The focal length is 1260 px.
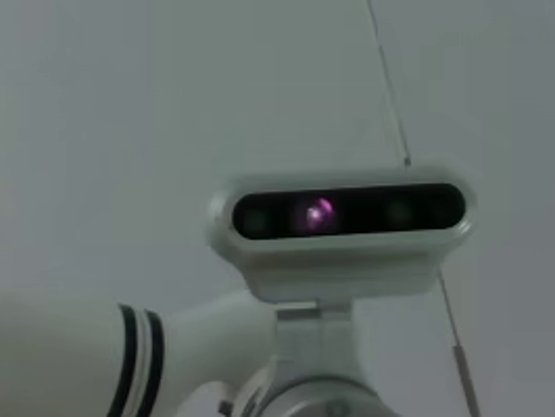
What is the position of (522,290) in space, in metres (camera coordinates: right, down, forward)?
(0.141, 0.047, 0.732)

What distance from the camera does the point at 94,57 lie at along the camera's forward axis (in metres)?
0.732

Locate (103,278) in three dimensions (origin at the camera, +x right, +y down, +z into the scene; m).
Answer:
(-0.102, 0.041, 0.740)

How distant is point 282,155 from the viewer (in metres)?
0.730

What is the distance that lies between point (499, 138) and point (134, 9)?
0.224 m

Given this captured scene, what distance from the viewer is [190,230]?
0.737 metres

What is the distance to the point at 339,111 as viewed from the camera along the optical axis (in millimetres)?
727

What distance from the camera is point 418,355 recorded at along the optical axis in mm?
738

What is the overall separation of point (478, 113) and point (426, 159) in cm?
4.0

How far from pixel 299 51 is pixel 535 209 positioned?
0.163 meters

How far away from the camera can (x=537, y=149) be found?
0.725 m

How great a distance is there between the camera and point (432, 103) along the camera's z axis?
2.379 feet

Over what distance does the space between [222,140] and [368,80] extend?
9.2cm

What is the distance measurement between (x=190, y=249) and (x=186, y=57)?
11.2cm

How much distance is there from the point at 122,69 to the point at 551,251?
0.269m

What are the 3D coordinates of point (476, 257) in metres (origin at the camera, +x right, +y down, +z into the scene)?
(0.115, 0.028, 0.732)

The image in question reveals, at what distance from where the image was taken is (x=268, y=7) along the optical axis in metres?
0.725

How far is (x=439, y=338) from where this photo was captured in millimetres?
737
